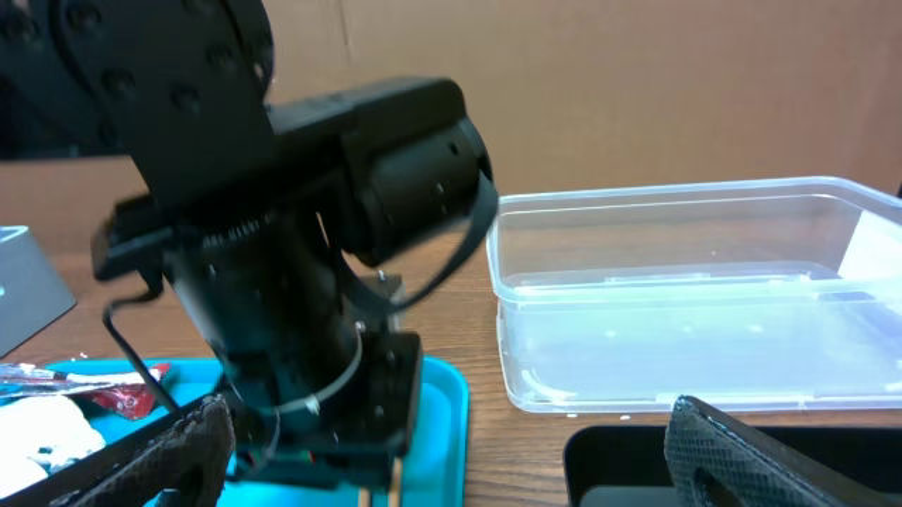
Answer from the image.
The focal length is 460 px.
Operator: I'm trying to aim at the large teal tray at (437, 458) — tell me the sideways and up/down shift.
Robot: 0.7 cm to the left and 18.0 cm down in the end effector's frame.
Operator: Robot self-check: advance 10 cm in gripper direction; still short of the large teal tray at (437, 458)? Return a boolean.
Robot: True
